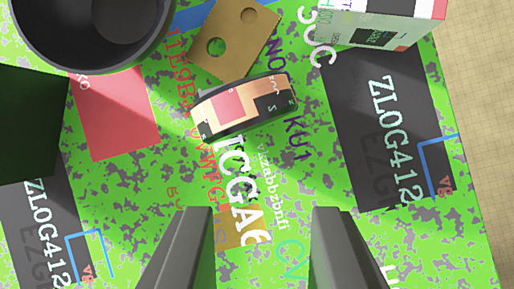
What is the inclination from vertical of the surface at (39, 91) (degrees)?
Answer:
About 0 deg.
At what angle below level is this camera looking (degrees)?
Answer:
About 82 deg.
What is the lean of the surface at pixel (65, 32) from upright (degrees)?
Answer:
About 37 deg.
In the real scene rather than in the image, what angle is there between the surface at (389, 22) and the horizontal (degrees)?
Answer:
About 90 deg.
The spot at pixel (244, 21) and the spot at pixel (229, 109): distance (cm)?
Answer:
About 12 centimetres.
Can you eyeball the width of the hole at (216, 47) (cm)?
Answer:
About 2 centimetres.
